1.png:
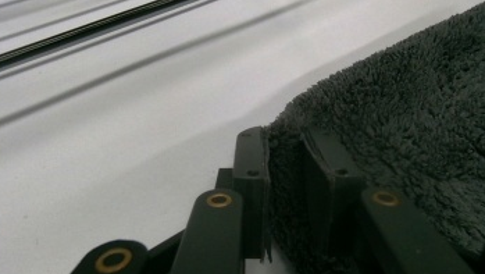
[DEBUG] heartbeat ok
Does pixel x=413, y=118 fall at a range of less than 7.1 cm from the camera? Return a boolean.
False

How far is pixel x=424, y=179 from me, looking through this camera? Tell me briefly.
9.1 cm from the camera.

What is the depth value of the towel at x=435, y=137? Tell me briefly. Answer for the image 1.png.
Looks like 9.6 cm.

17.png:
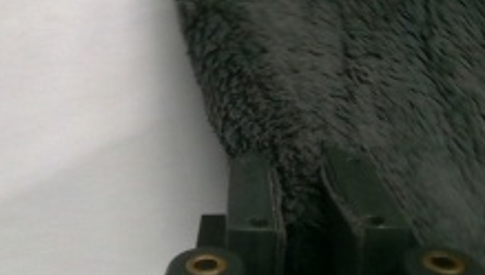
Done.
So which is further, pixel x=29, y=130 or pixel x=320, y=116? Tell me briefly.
Probably pixel x=29, y=130.

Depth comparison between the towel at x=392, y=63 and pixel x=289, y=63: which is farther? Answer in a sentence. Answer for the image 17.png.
The towel at x=392, y=63 is more distant.

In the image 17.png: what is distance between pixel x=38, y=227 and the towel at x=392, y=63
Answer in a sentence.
I'd say 11.2 cm.

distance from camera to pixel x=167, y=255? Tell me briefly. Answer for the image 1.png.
Depth: 6.2 cm.

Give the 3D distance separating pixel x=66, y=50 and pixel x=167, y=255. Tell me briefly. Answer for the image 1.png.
Estimated: 10.8 cm.

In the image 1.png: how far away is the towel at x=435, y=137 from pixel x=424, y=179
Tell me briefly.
approx 1.6 cm

